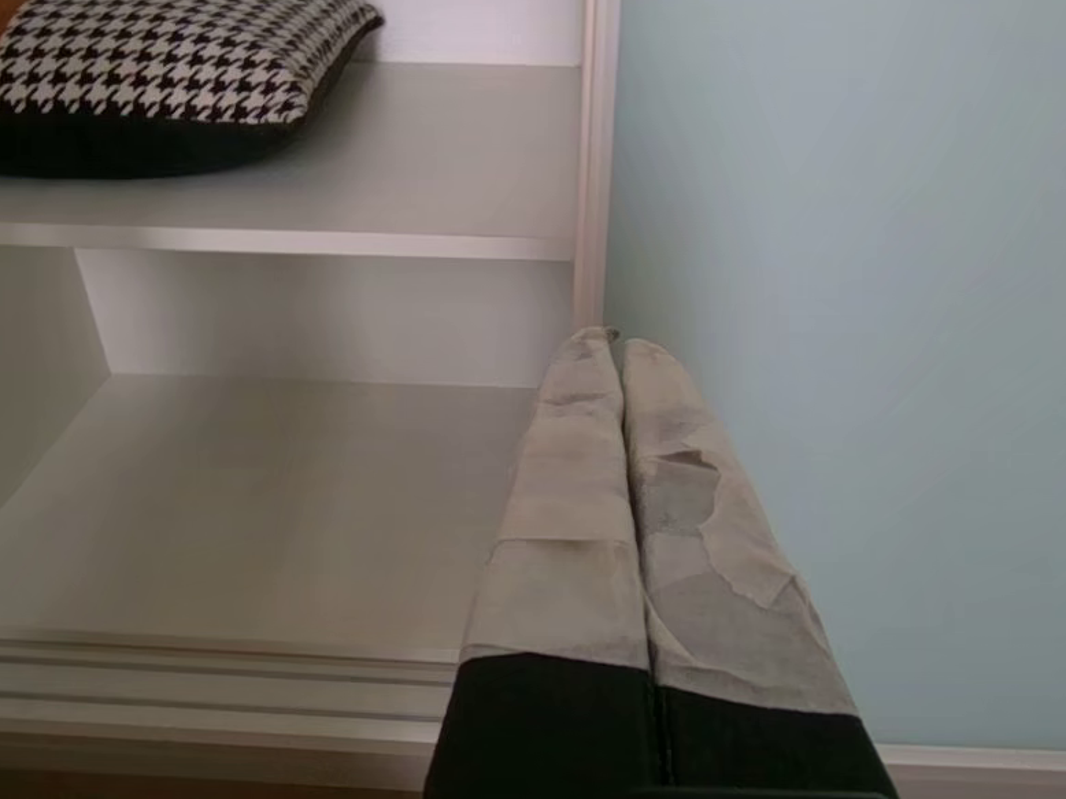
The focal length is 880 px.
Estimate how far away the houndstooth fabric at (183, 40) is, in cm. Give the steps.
Actual span: about 26.3 cm
Opposite edges: (3, 33), (344, 48)
Span in the image = sqrt((344 - 3)^2 + (48 - 33)^2) = 341 px
Depth = focal length * actual span / span in the image = 880 * 26.3 / 341 = 67.9 cm
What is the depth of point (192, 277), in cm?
111.6
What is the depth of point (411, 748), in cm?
80.5
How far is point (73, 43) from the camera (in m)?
0.632
